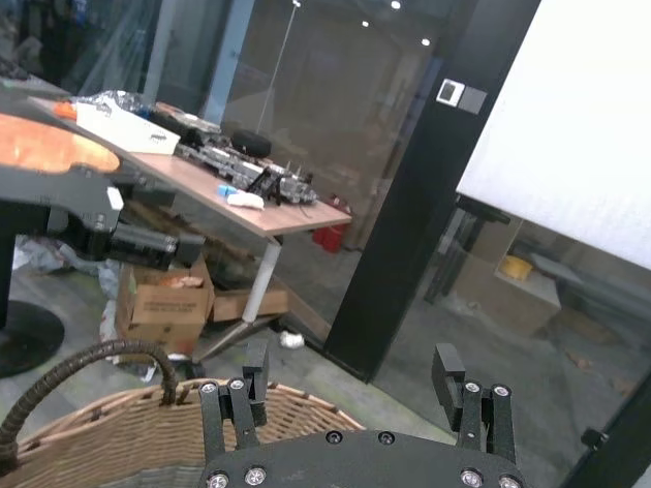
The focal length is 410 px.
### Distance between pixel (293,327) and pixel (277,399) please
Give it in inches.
67.5

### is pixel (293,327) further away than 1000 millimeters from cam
Yes.

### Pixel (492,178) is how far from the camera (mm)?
1585

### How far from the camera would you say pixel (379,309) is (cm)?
188.2

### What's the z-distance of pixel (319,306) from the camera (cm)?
208.5

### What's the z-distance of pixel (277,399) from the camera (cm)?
43.1

